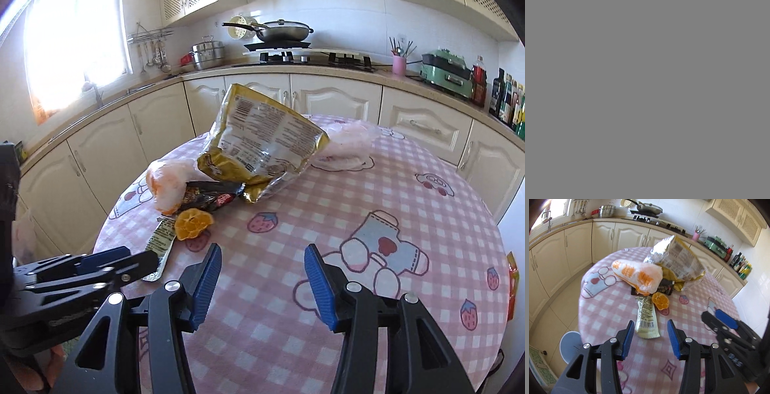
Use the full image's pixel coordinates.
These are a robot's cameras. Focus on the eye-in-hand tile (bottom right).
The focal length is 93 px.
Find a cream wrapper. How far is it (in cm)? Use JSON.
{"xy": [646, 320], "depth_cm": 14.4}
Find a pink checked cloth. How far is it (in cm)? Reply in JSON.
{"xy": [604, 313], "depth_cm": 13.4}
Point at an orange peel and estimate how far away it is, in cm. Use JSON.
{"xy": [660, 301], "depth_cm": 16.8}
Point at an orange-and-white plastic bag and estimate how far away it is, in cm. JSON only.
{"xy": [637, 275], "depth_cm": 14.7}
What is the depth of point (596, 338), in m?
0.106
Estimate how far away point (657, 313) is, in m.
0.165
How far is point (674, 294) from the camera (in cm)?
21.2
